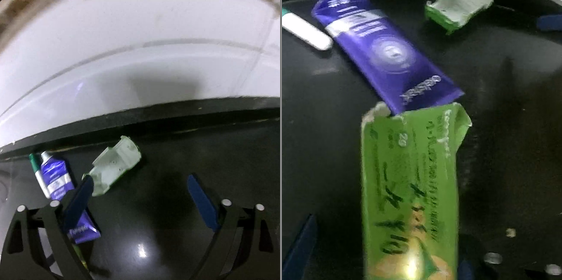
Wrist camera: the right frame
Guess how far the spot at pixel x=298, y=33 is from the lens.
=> 13.4 cm.
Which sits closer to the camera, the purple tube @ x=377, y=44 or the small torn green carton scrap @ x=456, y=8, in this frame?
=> The purple tube.
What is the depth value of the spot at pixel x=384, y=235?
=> 9.6 cm.
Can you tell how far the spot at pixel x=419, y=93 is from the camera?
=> 14.1 cm.
